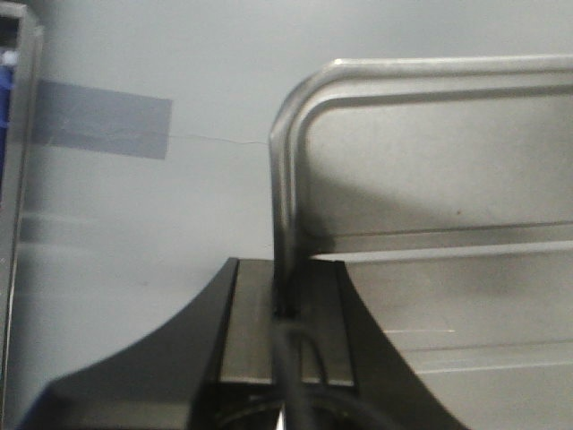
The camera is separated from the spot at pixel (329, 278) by 10.6 centimetres.
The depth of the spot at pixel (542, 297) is 17.3 centimetres.
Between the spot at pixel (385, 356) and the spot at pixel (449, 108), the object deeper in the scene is the spot at pixel (449, 108).
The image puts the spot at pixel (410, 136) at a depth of 12.6 centimetres.
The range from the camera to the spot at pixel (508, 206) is 13.5 centimetres.
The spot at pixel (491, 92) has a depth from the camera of 12.5 centimetres.
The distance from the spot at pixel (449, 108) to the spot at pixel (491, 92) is 1.4 centimetres.
